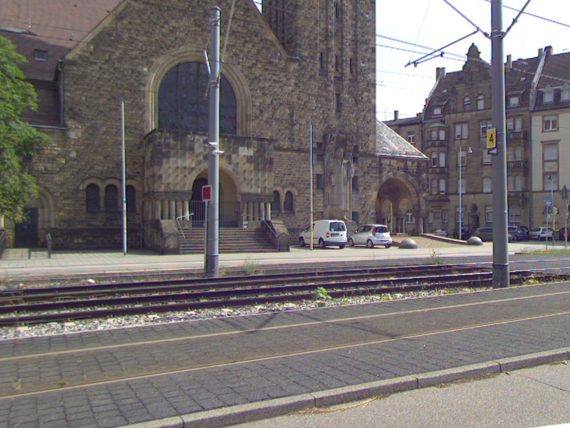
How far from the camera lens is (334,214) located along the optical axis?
40431 mm

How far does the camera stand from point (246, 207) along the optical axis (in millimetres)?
34533

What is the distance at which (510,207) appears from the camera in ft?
216

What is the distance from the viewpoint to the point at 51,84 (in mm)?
38557

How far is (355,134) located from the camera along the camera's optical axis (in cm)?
4175

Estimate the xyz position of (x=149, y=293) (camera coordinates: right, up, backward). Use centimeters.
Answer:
(-268, -154, -1124)

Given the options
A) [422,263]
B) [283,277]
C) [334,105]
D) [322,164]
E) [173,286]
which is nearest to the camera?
[173,286]

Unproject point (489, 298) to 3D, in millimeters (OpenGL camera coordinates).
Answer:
(3556, -1414, -8991)

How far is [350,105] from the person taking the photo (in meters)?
41.7

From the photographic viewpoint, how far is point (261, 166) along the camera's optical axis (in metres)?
34.6

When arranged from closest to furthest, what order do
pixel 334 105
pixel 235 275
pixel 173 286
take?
pixel 173 286
pixel 235 275
pixel 334 105

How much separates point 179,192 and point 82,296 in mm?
20976

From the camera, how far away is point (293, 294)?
35.4ft

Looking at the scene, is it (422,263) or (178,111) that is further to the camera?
(178,111)

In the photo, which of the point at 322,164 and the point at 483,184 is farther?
the point at 483,184

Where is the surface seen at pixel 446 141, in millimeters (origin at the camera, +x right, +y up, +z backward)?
(22093, 9501, -71375)

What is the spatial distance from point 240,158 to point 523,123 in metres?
45.2

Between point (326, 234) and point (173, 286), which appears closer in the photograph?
point (173, 286)

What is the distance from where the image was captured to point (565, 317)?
681 centimetres

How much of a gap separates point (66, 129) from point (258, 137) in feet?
36.7

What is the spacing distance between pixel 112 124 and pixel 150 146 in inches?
161

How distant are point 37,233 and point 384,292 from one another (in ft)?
89.8

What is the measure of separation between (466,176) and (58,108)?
5185cm
